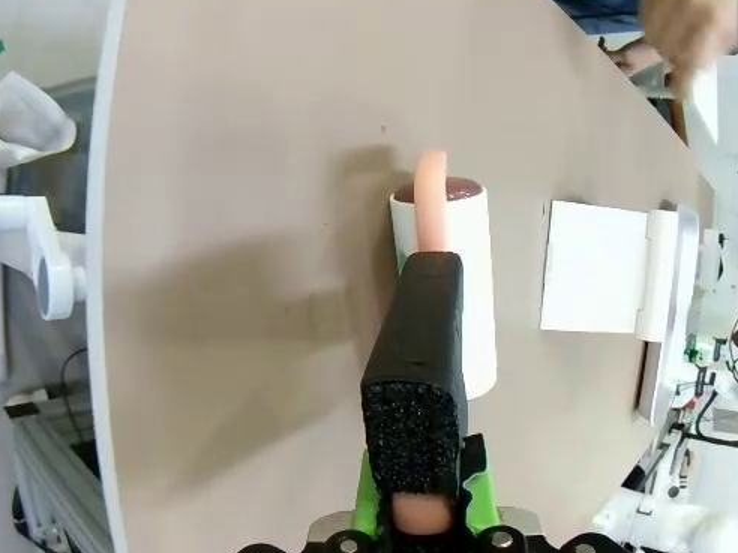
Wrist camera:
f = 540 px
1. Taking depth into account, what's the distance between the surface at <390, 218> and the surface at <675, 450> in mm?
2599
2. Which is closer to the camera if you compare the surface at <279, 129> and the surface at <80, 21>?
surface at <279, 129>
3. The surface at <350, 221> — depth in mm?
240
4. How far away from the viewer does the surface at <390, 218> sit in mm?
254
